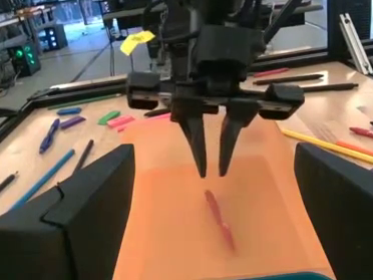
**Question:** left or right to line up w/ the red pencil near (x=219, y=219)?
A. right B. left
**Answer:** A. right

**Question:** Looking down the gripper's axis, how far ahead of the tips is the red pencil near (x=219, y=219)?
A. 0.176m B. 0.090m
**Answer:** A. 0.176m

